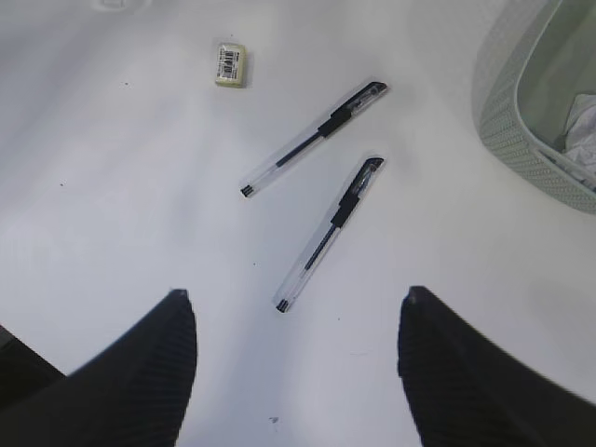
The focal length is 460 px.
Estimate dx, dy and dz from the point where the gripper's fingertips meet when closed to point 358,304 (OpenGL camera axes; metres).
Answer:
(0.049, -0.055, -0.255)

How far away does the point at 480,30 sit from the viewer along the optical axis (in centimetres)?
39.7

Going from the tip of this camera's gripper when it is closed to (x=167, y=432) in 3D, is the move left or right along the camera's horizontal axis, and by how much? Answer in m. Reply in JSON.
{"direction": "left", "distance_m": 0.027}

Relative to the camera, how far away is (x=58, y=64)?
391 millimetres

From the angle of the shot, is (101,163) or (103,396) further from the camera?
(101,163)

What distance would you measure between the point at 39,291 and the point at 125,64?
200 mm

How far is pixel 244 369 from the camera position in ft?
1.215

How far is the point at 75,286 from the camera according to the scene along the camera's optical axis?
37.5 centimetres

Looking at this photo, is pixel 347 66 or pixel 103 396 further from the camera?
pixel 347 66

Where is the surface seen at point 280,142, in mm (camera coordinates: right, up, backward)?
(-16, 53, -387)

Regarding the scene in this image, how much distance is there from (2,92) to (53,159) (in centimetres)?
7.3

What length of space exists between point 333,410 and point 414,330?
0.967ft

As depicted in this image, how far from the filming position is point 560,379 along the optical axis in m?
0.373

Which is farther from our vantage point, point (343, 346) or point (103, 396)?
point (343, 346)

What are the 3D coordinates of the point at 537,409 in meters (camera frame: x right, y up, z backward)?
(0.035, -0.030, -0.067)

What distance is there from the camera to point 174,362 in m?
0.100

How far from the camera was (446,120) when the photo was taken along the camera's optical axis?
390mm

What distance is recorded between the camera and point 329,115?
15.33 inches

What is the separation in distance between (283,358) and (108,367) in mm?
306

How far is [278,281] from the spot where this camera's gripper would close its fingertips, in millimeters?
259

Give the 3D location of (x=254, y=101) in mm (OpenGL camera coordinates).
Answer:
(-39, 89, -390)

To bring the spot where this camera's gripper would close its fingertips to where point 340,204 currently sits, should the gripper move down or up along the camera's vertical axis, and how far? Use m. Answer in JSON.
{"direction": "up", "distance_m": 0.027}

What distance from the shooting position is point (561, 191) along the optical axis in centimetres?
34.8

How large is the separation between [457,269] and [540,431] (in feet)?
1.096

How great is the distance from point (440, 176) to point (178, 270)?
23.3 cm
